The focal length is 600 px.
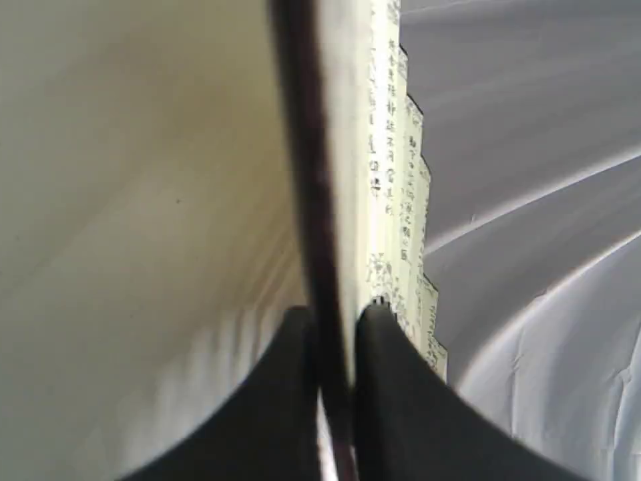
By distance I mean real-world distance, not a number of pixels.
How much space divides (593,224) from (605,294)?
0.638ft

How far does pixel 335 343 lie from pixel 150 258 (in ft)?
0.432

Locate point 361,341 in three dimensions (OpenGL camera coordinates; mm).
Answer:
(7, -17, -101)

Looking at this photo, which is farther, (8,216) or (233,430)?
(8,216)

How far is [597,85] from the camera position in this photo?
1.016 metres

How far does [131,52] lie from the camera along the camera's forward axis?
204 millimetres

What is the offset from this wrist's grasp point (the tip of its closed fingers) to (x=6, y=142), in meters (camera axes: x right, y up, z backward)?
(-0.086, 0.048, -0.036)

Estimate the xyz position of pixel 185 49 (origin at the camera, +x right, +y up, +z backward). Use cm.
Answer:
(-5.3, 7.5, -23.4)

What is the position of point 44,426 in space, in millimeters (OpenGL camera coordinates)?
(-79, -53, -178)

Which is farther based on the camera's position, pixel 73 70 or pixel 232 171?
pixel 232 171

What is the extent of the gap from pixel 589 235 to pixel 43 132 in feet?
3.940

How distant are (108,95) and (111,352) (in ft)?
0.277

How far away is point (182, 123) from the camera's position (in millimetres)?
233

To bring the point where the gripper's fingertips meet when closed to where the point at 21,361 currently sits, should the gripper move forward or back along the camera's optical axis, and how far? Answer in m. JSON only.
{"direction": "forward", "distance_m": 0.047}

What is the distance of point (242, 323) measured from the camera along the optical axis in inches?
11.40

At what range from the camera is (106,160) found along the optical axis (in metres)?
0.195

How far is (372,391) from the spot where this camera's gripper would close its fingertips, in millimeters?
38

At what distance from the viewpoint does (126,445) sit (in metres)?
0.214

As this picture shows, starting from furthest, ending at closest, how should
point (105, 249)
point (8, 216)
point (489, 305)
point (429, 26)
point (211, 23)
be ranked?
point (489, 305) > point (429, 26) > point (211, 23) > point (105, 249) > point (8, 216)

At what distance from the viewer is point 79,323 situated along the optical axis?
7.44 inches

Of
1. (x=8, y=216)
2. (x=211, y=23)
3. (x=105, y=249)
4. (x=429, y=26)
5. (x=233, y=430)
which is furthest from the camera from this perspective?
(x=429, y=26)

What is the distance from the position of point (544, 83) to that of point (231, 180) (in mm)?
884

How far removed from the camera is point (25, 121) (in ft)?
0.538

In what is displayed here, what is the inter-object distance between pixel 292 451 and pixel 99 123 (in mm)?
152

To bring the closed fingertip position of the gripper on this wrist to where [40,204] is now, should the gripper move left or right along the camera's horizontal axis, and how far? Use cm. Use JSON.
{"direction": "left", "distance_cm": 8.2}

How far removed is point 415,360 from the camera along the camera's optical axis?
0.095 m

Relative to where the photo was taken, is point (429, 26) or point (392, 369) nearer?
point (392, 369)
